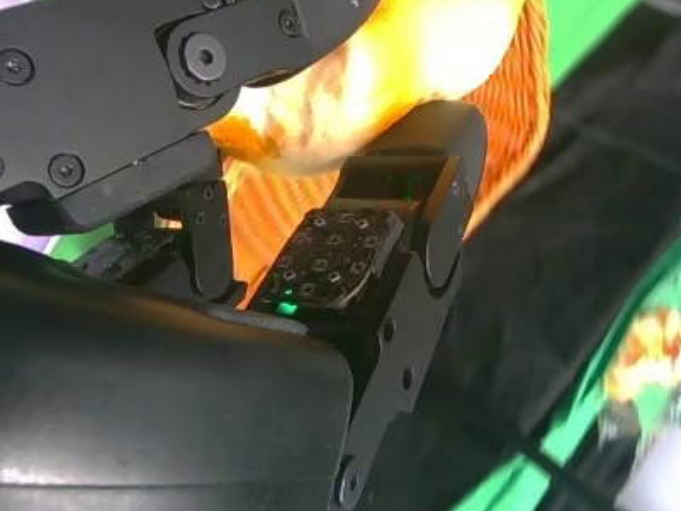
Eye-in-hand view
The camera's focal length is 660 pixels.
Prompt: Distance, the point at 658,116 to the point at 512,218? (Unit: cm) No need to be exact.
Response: 29

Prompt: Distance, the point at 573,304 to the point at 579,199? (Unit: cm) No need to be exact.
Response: 17

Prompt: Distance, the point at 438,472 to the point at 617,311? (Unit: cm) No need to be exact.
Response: 31

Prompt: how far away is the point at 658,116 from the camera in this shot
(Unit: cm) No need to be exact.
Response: 99

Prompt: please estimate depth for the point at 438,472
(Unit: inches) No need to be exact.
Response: 32

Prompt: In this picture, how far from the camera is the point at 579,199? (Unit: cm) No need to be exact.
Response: 97

